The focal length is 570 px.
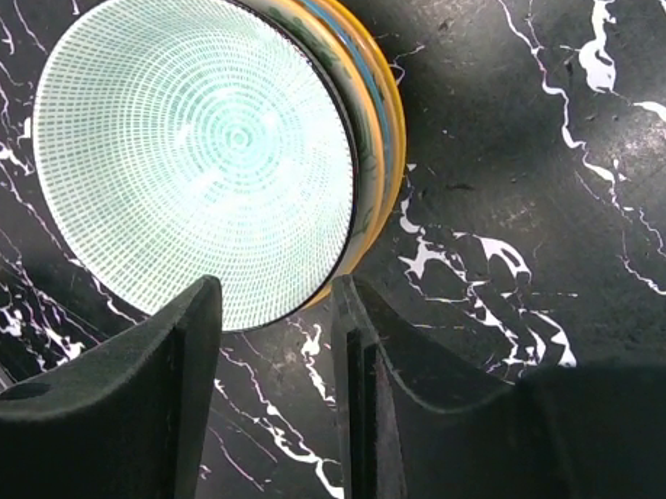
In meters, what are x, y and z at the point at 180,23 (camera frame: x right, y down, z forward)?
(-0.048, -0.071, 0.175)

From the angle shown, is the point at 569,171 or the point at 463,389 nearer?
the point at 463,389

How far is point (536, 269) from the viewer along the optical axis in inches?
10.37

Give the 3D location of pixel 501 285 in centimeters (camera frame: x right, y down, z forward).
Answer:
(7.8, 1.6, 27.1)

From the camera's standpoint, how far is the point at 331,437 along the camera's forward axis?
340mm

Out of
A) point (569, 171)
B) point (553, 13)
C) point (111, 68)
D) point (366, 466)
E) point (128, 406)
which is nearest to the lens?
point (128, 406)

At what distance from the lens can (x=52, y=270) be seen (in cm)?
36.1

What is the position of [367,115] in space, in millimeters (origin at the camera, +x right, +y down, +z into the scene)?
(10, -39, 167)

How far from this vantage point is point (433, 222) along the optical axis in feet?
0.89

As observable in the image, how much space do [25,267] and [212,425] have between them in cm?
16.1

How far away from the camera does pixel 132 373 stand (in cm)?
8.0

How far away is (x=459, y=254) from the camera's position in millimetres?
272

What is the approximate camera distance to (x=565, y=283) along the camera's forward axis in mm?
262

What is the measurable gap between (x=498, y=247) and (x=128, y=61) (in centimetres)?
17.6

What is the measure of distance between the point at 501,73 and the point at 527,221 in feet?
0.22

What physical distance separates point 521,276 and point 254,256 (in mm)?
129

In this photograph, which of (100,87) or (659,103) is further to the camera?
(659,103)

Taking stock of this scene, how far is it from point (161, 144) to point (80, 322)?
20.5 centimetres

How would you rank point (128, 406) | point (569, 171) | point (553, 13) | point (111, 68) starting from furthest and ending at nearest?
point (569, 171) > point (553, 13) > point (111, 68) > point (128, 406)

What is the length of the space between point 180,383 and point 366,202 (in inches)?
3.70

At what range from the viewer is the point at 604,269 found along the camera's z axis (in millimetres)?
254

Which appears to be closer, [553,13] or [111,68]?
[111,68]

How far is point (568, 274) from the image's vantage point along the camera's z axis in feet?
0.85
